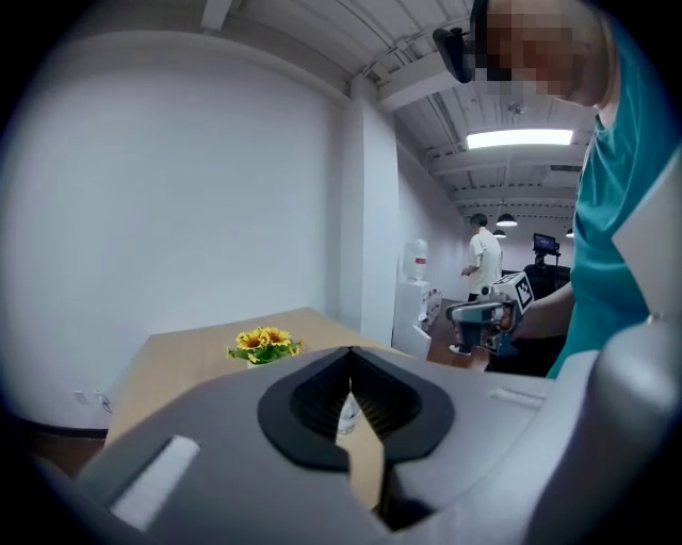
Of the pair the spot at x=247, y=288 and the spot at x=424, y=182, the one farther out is the spot at x=424, y=182.
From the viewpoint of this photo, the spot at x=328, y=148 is 106 centimetres away.
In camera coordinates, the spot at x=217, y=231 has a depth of 69 centimetres.
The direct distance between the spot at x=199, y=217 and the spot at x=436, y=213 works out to 337 centimetres.
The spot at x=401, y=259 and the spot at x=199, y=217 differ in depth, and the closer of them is the spot at x=199, y=217.
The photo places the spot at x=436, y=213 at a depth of 272 centimetres.
